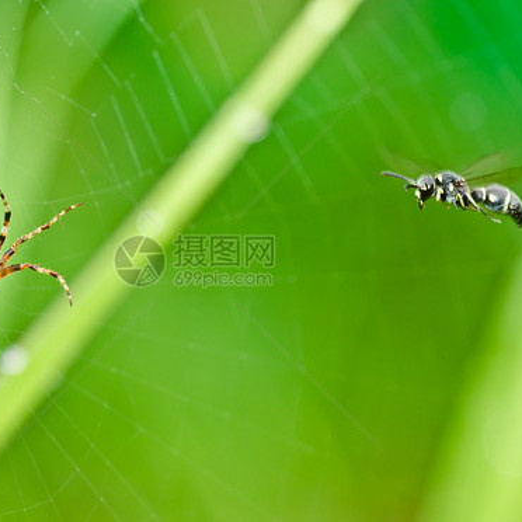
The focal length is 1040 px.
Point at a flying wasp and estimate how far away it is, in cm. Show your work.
Location: (473, 195)
Endpoints: (380, 173), (521, 199)
Apparent size = √((521 − 380)² + (199 − 173)²) = 143 px
Real size ≈ 1.6 cm
Depth = focal length × real size ÷ apparent size = 1040 × 1.6 ÷ 143 = 11.6 cm
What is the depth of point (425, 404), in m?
0.125
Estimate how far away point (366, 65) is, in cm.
13.3
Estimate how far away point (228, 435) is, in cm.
13.4
